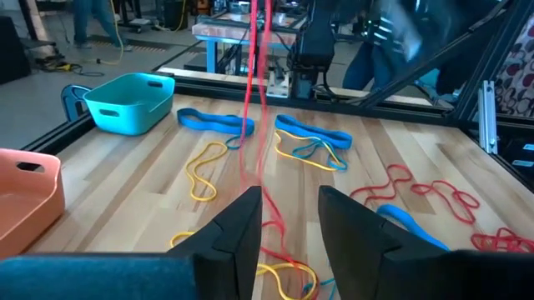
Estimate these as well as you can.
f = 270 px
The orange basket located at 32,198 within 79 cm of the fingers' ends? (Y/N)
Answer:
Y
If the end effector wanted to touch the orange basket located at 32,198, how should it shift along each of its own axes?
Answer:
28.0 cm to the left / 9.8 cm down / 17.1 cm forward
